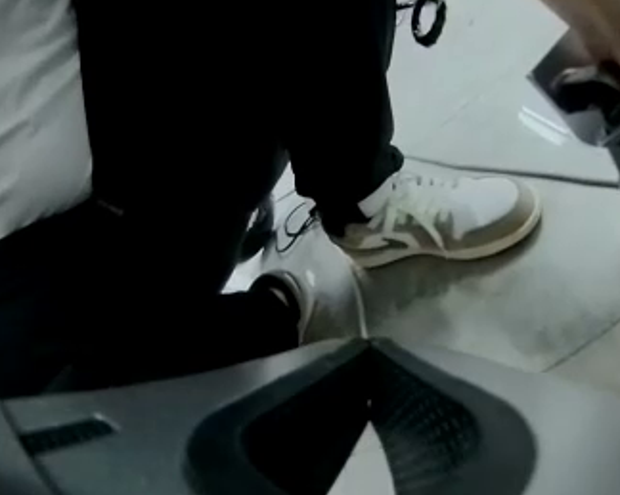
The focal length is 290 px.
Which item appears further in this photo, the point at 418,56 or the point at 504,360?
the point at 418,56

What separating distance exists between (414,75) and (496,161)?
46.3 cm

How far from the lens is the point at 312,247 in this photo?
0.577 metres

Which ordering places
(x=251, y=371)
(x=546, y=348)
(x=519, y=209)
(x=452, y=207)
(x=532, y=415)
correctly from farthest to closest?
(x=452, y=207)
(x=519, y=209)
(x=546, y=348)
(x=251, y=371)
(x=532, y=415)

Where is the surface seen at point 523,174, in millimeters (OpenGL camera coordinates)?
(243, 78, -266)

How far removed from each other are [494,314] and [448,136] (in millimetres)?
304

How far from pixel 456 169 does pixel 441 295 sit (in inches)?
7.41

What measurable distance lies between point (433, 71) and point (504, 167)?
41.8 cm

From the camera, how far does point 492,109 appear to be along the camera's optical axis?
34.8cm

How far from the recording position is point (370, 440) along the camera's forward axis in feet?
0.922

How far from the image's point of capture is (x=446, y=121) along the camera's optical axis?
42.8 cm

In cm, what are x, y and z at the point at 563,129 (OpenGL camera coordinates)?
(29.5, 13.2, -23.8)

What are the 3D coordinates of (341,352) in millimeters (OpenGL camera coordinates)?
(10, -38, -104)

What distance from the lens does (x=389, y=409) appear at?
0.101 meters

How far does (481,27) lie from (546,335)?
708mm

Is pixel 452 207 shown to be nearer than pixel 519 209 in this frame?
No

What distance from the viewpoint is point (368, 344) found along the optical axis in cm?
10.8

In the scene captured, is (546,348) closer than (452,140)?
Yes

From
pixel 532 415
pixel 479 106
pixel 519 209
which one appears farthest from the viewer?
pixel 479 106

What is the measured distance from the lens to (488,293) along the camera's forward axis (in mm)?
250

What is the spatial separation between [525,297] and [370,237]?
0.183m

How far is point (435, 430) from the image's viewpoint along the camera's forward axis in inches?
2.86

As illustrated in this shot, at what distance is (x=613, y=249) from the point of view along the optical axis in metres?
0.162
